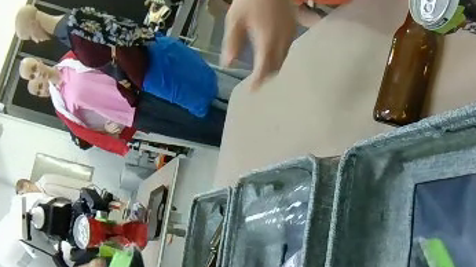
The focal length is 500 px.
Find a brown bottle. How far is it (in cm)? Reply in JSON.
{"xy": [405, 80], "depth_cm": 56.1}
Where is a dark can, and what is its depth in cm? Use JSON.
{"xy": [447, 4], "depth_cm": 38.7}
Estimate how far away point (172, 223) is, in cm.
234.3
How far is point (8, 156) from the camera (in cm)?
550.2
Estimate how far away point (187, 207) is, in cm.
240.4
